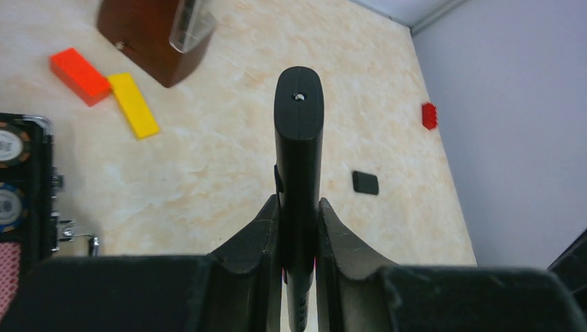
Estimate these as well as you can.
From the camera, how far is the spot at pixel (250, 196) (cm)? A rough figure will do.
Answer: 40
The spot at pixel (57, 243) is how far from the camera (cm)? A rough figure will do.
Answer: 24
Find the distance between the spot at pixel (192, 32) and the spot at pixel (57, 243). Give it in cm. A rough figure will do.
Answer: 23
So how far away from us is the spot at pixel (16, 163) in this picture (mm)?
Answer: 246
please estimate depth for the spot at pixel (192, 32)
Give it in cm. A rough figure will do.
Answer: 31
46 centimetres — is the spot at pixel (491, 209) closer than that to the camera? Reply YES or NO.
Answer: NO.
